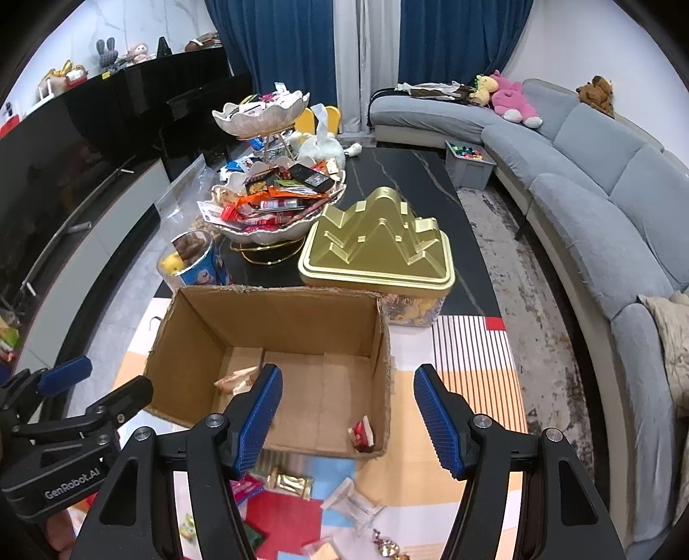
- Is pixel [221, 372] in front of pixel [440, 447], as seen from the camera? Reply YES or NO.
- NO
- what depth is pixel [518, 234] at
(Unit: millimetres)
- I'd estimate 1134 millimetres.
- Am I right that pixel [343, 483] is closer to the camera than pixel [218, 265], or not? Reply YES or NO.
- YES
